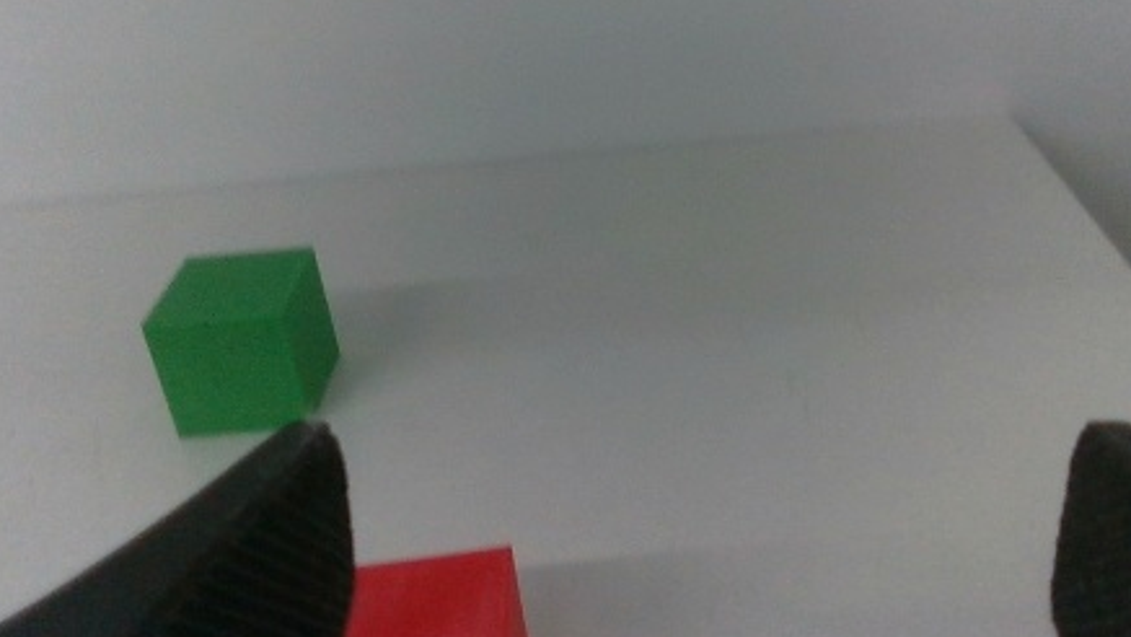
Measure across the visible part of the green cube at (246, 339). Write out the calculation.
Physical span ≈ 6.9 cm
Edge pixels: (153, 363), (331, 319)
Apparent span = √((331 - 153)² + (363 - 319)²) = 183 px
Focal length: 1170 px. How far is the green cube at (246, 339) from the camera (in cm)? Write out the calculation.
Distance = focal length · physical span / apparent span = 1170 · 6.9 / 183 = 44.1 cm
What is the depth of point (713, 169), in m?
0.64
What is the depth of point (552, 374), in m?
0.47
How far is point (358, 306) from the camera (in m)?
0.54
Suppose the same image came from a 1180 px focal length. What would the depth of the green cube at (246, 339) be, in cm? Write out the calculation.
Distance = focal length · physical span / apparent span = 1180 · 6.9 / 183 = 44.5 cm
